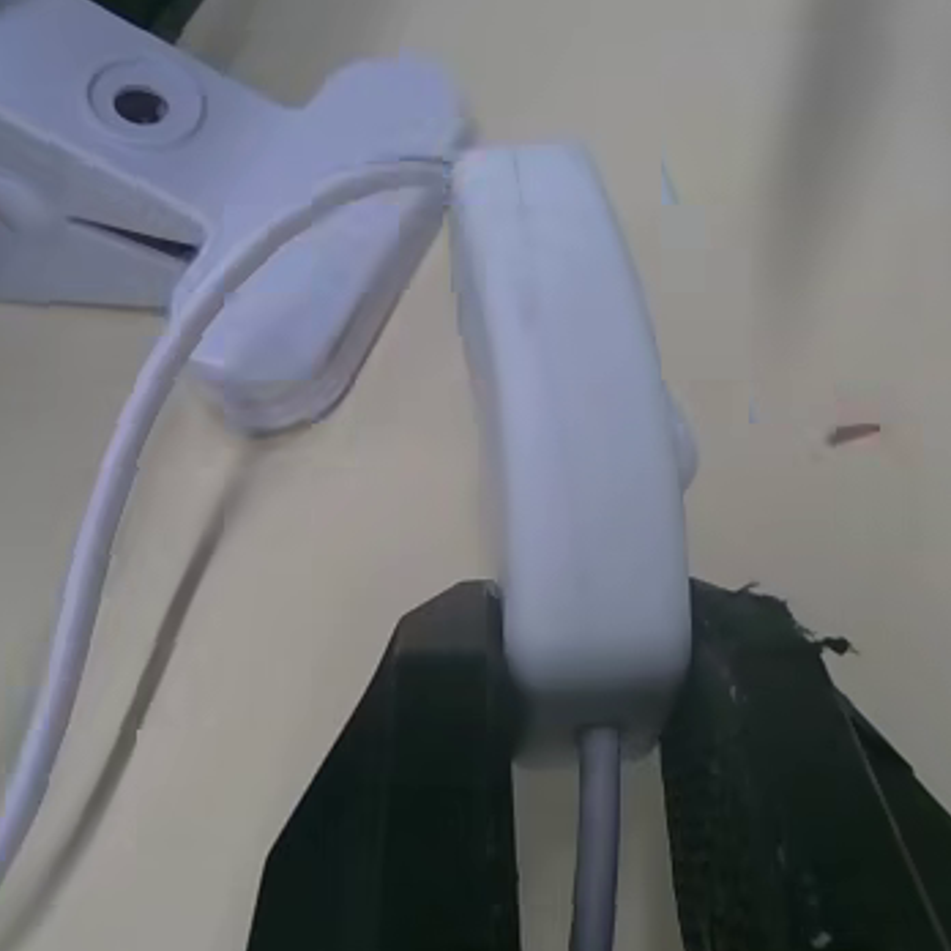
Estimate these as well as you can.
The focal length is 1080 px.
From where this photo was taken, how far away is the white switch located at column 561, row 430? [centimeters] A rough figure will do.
The white switch located at column 561, row 430 sits about 8 cm away.
